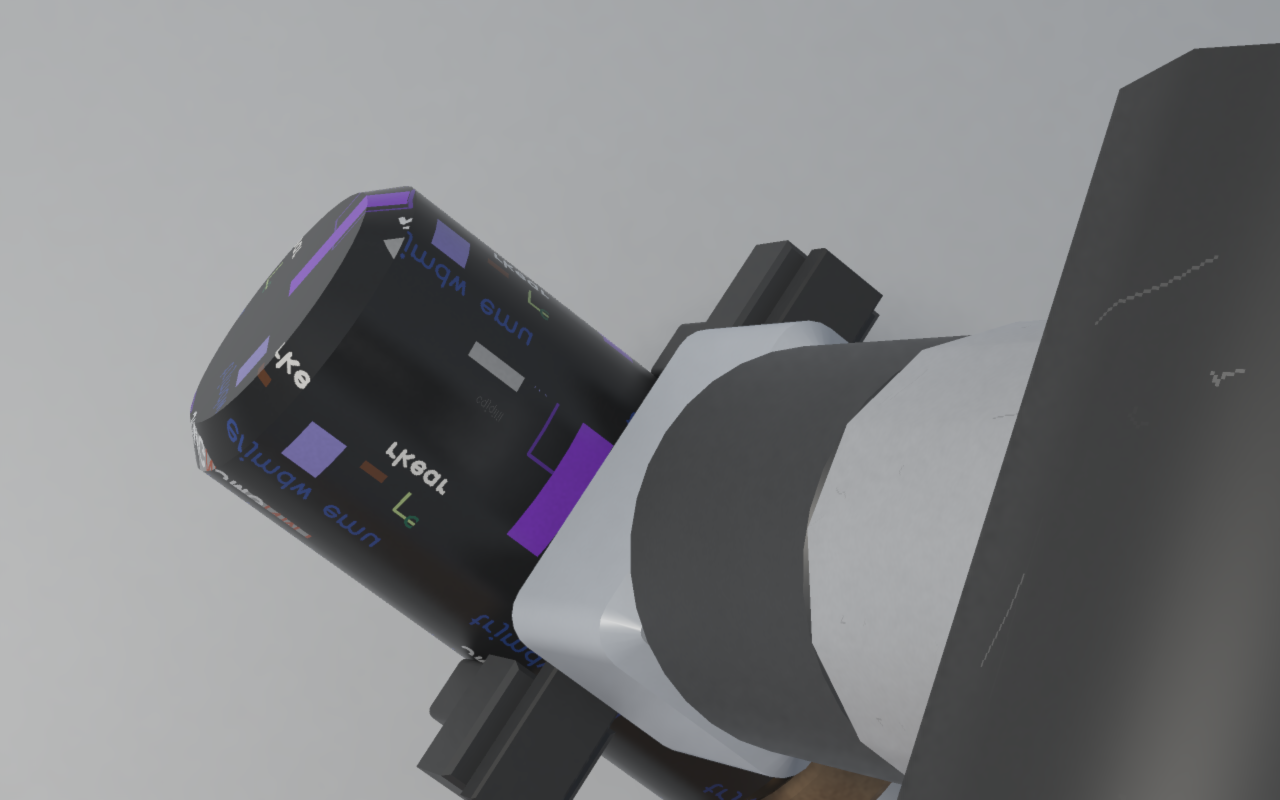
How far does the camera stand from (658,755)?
0.478 metres

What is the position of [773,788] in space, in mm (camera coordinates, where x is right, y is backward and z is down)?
(24, -484, 70)

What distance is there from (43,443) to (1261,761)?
43.4cm

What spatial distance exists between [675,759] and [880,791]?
0.125ft

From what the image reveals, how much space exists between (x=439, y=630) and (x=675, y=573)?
11.0cm

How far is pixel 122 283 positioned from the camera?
63.3cm

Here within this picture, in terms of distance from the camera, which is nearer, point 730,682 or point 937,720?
point 937,720

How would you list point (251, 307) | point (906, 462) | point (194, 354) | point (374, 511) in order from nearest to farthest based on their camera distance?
point (906, 462), point (374, 511), point (251, 307), point (194, 354)

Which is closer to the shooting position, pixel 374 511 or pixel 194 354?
pixel 374 511

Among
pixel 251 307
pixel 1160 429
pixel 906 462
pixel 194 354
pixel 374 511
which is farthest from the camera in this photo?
pixel 194 354

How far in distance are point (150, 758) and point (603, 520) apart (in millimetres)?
232

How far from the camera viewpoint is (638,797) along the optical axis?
24.11 inches

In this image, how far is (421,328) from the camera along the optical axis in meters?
0.446

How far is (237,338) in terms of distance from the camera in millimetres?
479

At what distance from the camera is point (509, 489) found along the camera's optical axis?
0.452 meters

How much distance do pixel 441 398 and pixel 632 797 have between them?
19.2 cm

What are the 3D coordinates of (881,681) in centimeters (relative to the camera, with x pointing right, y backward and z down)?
(2.9, -31.9, 3.4)

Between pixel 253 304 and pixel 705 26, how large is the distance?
0.647ft

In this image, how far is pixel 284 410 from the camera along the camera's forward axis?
44.2 cm

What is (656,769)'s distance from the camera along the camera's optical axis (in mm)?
482

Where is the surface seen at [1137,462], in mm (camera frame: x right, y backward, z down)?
(48, -256, 6)

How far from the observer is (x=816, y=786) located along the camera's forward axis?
1.579ft
